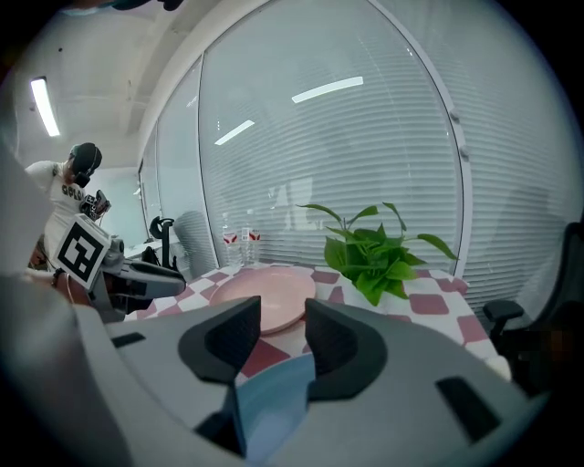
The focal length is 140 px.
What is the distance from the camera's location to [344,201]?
0.394m

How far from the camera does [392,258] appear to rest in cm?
16.4

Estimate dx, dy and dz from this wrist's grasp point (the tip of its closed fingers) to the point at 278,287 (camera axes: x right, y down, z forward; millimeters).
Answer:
(-15, 94, 250)

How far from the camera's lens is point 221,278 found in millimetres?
452

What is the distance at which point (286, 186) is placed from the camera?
0.473 m

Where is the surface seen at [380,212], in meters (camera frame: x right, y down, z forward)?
(0.270, -0.059, 0.352)

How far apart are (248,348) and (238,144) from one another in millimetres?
671

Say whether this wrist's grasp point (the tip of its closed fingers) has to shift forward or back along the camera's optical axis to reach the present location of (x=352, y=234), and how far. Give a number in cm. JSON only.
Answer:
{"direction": "forward", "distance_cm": 11.1}

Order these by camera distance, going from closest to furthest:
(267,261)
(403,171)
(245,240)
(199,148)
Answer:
(403,171) → (245,240) → (267,261) → (199,148)

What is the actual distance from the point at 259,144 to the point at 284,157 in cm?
12.7

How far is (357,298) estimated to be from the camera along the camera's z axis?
0.185m

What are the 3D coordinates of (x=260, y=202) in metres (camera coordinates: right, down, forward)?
(-0.107, -0.127, 0.543)

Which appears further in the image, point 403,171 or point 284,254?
point 284,254

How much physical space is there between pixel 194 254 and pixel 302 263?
90.9cm

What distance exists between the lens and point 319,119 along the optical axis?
0.356 metres

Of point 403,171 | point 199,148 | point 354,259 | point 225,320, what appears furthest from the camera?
point 199,148

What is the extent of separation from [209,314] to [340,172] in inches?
17.29

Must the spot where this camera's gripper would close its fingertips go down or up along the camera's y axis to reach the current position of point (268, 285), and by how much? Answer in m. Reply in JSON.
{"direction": "down", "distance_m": 0.095}

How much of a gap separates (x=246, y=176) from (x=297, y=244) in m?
0.353

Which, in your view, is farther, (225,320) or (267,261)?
(267,261)

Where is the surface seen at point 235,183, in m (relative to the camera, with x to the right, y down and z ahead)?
(-0.231, -0.225, 0.581)

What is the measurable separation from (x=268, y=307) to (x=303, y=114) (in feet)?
1.899

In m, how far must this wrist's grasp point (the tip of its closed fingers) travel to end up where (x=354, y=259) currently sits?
0.152

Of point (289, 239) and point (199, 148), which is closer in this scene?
point (289, 239)

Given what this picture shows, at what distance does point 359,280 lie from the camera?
6.22 inches

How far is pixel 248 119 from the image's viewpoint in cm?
46.4

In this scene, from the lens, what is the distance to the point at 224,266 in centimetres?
55.9
